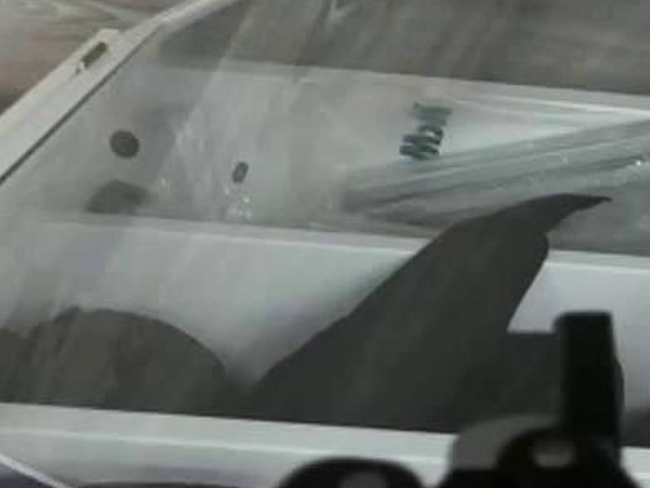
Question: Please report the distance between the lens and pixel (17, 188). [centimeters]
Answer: 99

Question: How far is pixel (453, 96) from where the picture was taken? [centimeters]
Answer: 126

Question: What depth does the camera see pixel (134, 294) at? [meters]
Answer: 1.03

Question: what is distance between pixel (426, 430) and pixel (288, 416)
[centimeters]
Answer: 10

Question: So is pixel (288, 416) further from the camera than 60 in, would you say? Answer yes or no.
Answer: no

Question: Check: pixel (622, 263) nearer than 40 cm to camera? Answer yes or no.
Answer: no

